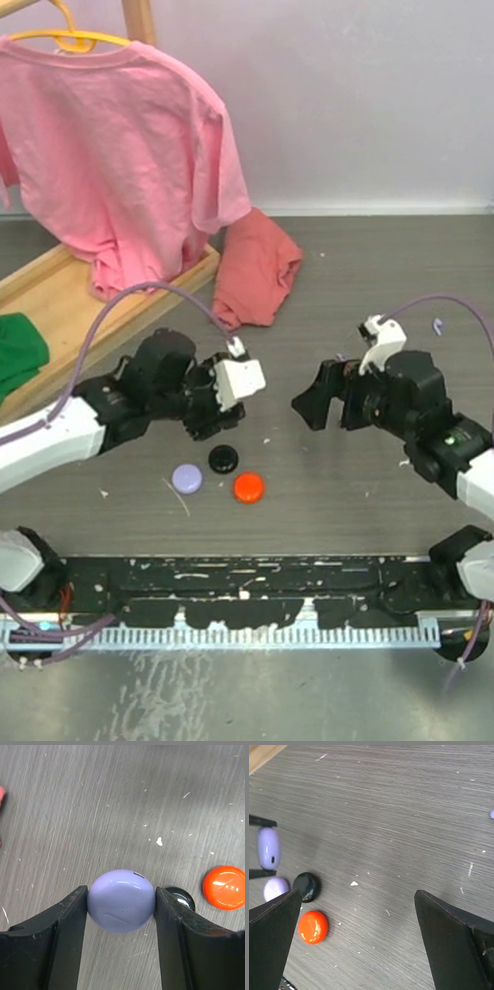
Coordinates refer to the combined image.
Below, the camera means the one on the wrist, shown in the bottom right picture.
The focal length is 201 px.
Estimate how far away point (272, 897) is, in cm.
33.4
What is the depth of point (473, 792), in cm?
24.2
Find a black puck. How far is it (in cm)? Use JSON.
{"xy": [307, 886], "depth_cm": 30.6}
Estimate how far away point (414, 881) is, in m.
0.258
